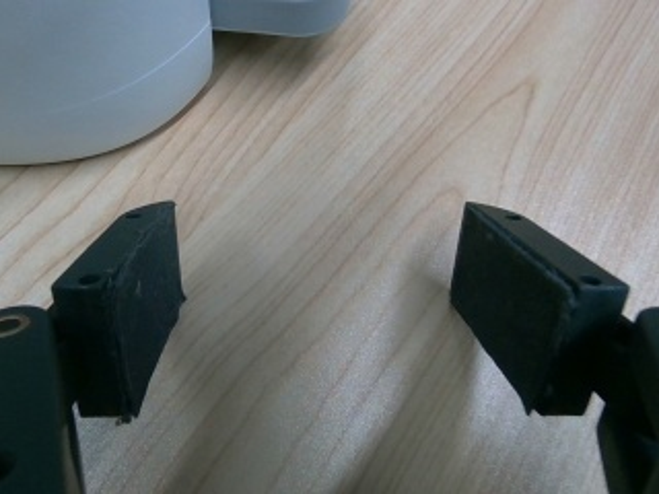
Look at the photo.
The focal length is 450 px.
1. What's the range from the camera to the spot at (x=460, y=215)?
approximately 12.0 cm
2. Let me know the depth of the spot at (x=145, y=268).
approximately 7.5 cm
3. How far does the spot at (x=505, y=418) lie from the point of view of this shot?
approximately 9.8 cm
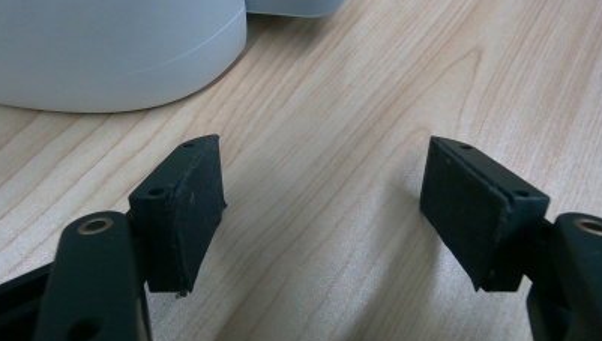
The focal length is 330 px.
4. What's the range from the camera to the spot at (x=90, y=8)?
approximately 8.3 cm
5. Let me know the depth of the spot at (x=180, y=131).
approximately 11.7 cm
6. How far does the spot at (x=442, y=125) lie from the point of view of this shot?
approximately 12.0 cm
